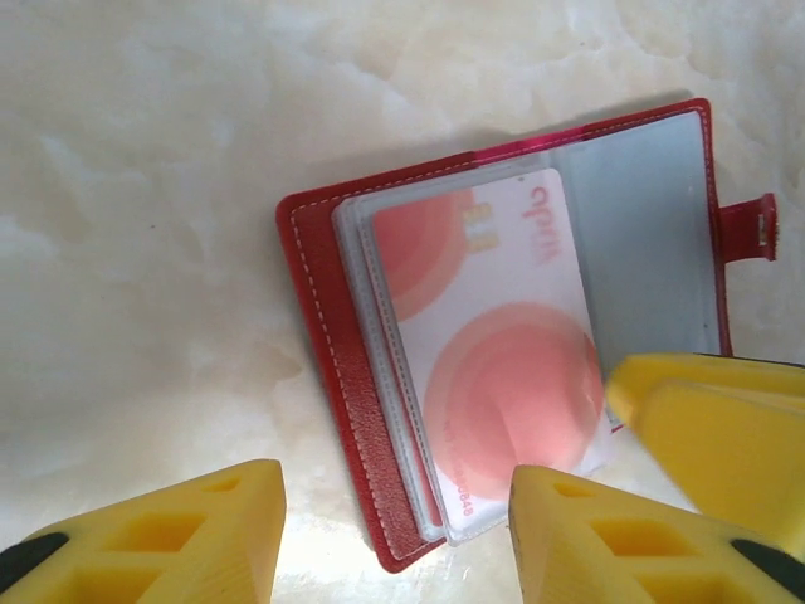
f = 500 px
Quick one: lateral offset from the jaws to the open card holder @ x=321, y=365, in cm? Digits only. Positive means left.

+1.9

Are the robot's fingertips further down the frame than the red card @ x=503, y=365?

yes

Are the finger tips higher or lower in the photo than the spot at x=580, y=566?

higher

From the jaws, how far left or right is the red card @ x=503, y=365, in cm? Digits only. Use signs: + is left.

-2.8

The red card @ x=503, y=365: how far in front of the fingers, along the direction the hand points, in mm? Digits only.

42

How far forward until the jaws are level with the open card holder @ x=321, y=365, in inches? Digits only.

1.3

